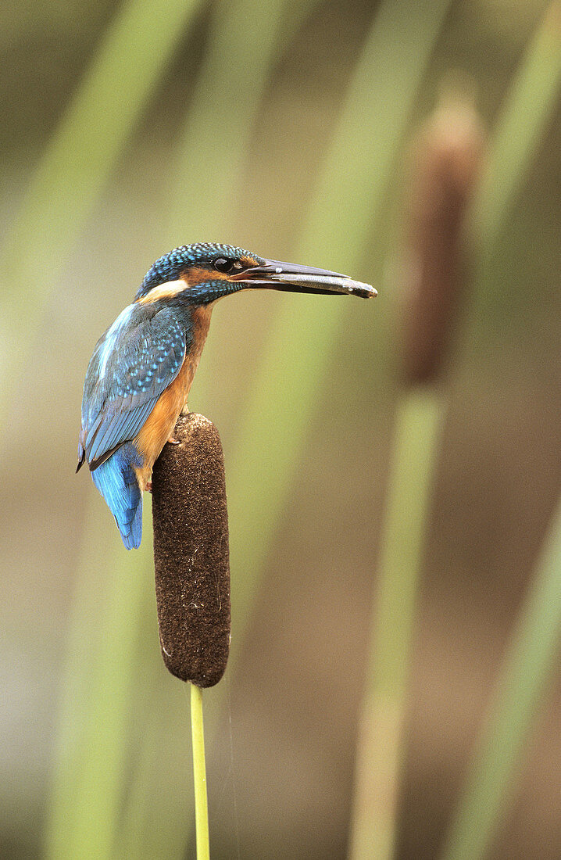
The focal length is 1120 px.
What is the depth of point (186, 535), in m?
0.383
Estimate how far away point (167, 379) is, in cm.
42.0
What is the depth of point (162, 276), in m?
0.435
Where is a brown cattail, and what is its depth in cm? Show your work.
Location: (438, 231)
Edge pixels: (420, 380), (456, 86)
Span in the image = sqrt((456 - 420)^2 + (380 - 86)^2) = 296 px
Actual span: about 12.5 cm
Distance from the camera = focal length * actual span / span in the image = 1120 * 12.5 / 296 = 47.3 cm
